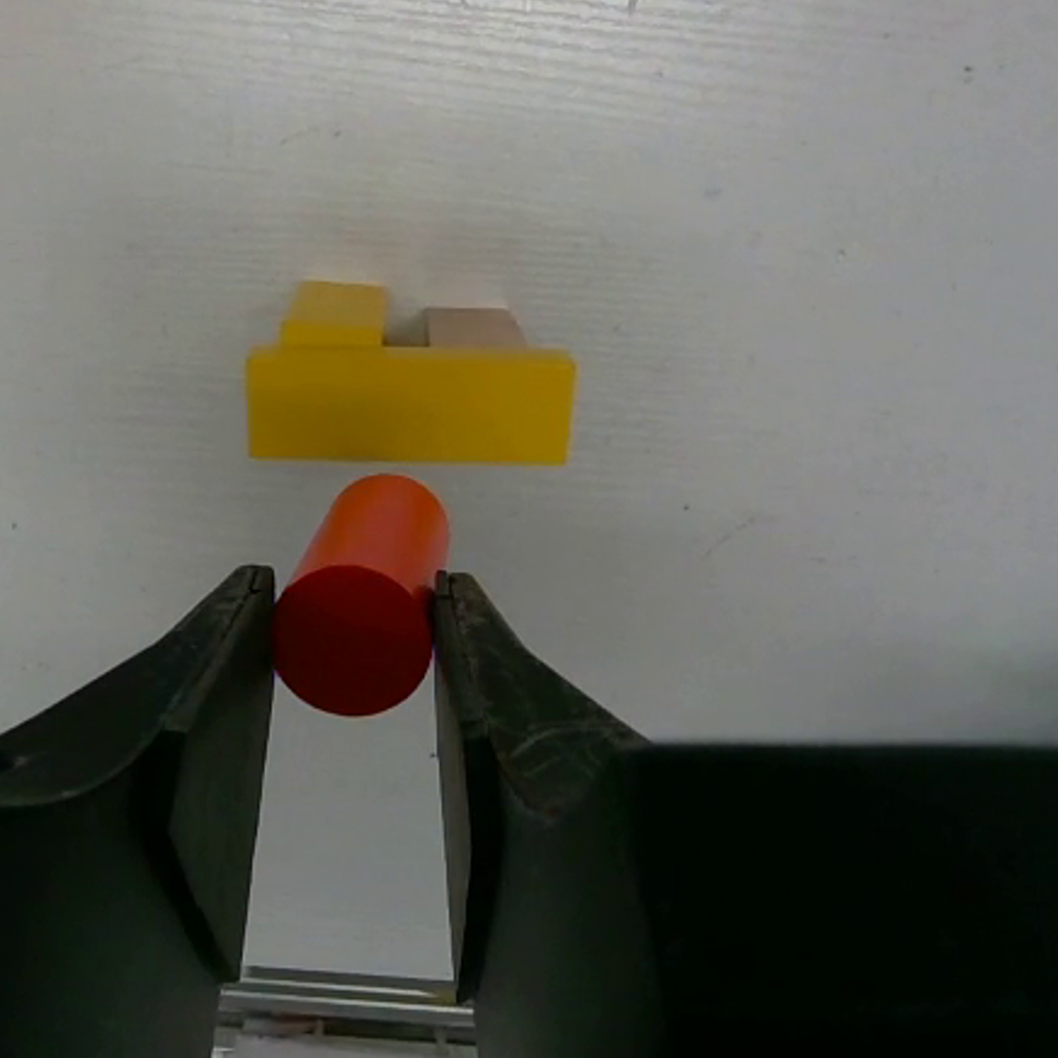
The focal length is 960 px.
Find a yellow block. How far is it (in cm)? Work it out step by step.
Pixel: (328, 311)
Opposite edges: (287, 314), (387, 314)
Span in pixels = 387 - 287 = 100 px
True span: about 2.6 cm
Distance = focal length * true span / span in pixels = 960 * 2.6 / 100 = 25.0 cm
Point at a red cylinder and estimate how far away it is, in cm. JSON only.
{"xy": [350, 619], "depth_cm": 13.4}
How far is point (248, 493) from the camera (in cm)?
29.7
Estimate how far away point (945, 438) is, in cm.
28.6
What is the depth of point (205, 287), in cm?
27.3
